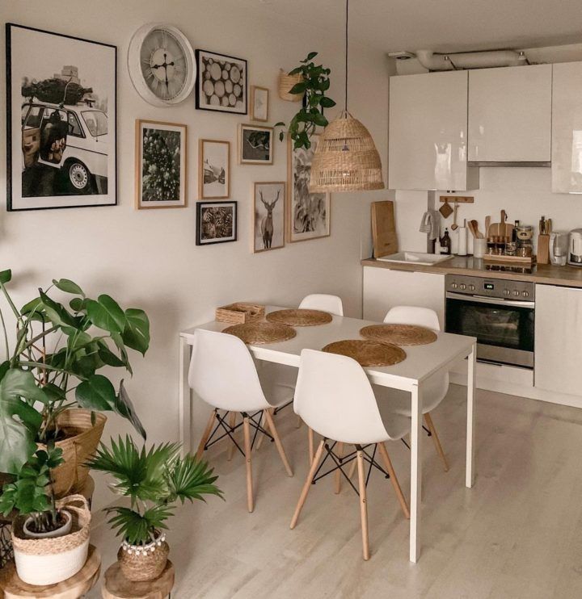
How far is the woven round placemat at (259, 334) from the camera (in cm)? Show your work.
Edges: (224, 333), (292, 328)
Real span ≈ 35.3 cm
Span in the image = √((292 − 224)² + (333 − 328)²) = 68 px
Focal length ≈ 660 px
Depth = focal length × real span / span in the image = 660 × 35.3 / 68 = 342.6 cm
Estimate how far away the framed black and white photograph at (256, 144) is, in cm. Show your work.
Edges: (256, 125), (256, 165)
Real span ≈ 23.2 cm
Span in the image = 165 − 125 = 40 px
Depth = focal length × real span / span in the image = 660 × 23.2 / 40 = 382.8 cm
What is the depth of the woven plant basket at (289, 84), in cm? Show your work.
Edges: (289, 73), (289, 101)
Real span ≈ 17.4 cm
Span in the image = 101 − 73 = 28 px
Depth = focal length × real span / span in the image = 660 × 17.4 / 28 = 410.1 cm
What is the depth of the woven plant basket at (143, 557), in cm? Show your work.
Edges: (117, 557), (168, 557)
Real span ≈ 18.3 cm
Span in the image = 168 − 117 = 51 px
Depth = focal length × real span / span in the image = 660 × 18.3 / 51 = 236.8 cm
